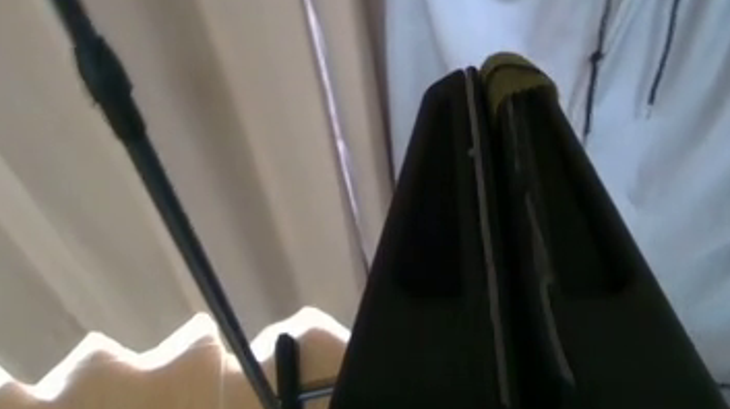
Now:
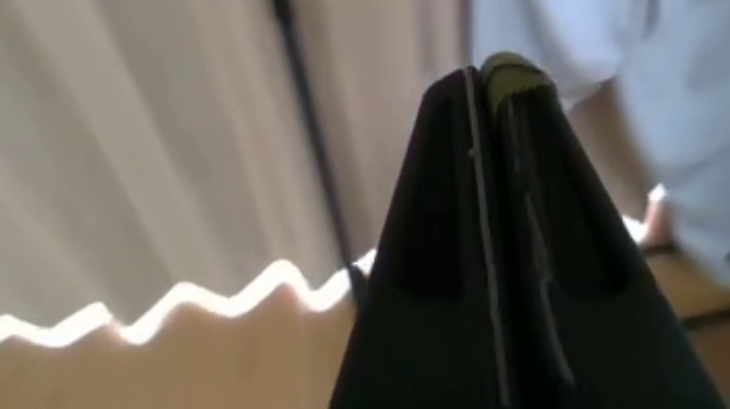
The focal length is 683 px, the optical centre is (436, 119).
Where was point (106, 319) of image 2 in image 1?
[6, 378]
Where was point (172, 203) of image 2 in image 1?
[62, 275]
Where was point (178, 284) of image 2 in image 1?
[87, 344]
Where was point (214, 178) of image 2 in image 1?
[109, 248]
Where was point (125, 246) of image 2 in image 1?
[17, 313]
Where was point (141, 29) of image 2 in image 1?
out of view
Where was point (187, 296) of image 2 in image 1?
[97, 356]
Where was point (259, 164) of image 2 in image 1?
[163, 231]
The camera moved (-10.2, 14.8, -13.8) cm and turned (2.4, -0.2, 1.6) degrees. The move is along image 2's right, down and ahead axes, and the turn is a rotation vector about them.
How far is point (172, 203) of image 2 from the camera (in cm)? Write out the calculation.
Same point in image 1: (62, 275)
Lens distortion: small
Without the rotation = (62, 275) rotated by (-2.4, 0.2, -1.6) degrees = (66, 316)
Parallax in y = 316 - 203 = 113 px
Pixels from centre = 316 - 119 = 197 px
Depth = (focal length * move down - pixels from centre * move ahead) / parallax = (683 * 14.8 - 197 * (-13.8)) / 113 = (10108.4 - (-2718.6)) / 113 = 12827 / 113 = 113.5 cm
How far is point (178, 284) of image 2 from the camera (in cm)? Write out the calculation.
Same point in image 1: (87, 344)
Lens distortion: small
Without the rotation = (87, 344) rotated by (-2.4, 0.2, -1.6) degrees = (92, 386)
Parallax in y = 386 - 284 = 102 px
Pixels from centre = 386 - 119 = 267 px
Depth = (focal length * move down - pixels from centre * move ahead) / parallax = (683 * 14.8 - 267 * (-13.8)) / 102 = (10108.4 - (-3684.6)) / 102 = 13793 / 102 = 135.2 cm
